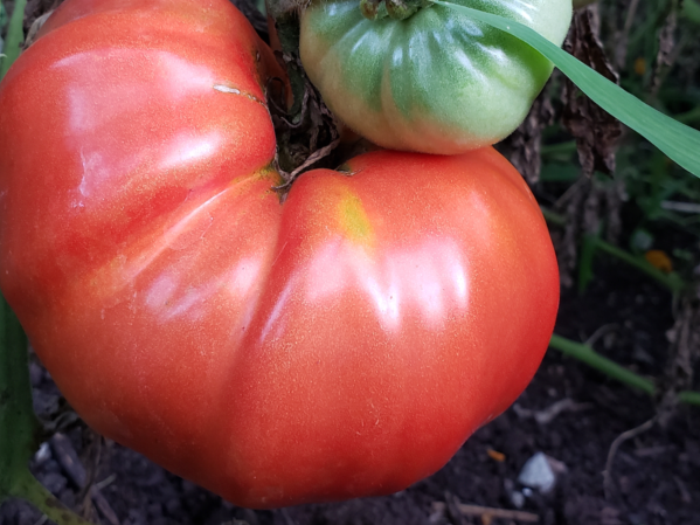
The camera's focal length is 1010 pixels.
Camera distance of the red tomato located at [249, 267] in cm?
Approximately 21 centimeters.

Distance from camera: which is greater, the dried brown leaf located at [581, 108] or pixel [172, 366]?
I'd go with the dried brown leaf located at [581, 108].

Answer this for the image: pixel [97, 289] closer to the camera than pixel [692, 333]?
Yes

Please determine how far apart the red tomato located at [249, 267] and the dried brown leaf located at [581, 108] are. In cm, please.
My estimate is 12 centimeters.

If I'm looking through this camera, how far away is pixel [292, 83] in cm?
The depth is 23 centimeters.

